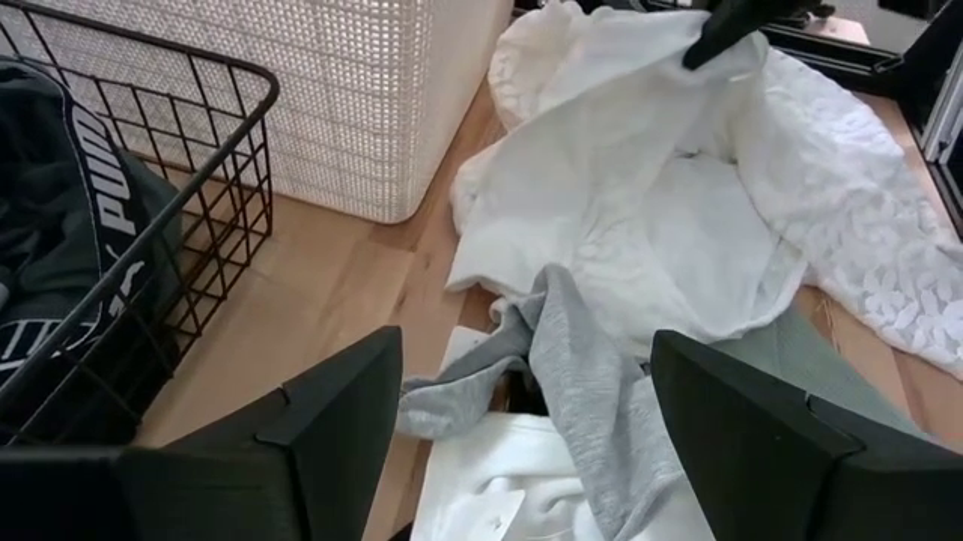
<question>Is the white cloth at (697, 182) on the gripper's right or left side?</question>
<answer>right</answer>
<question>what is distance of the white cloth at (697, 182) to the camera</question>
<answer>15.0 in</answer>
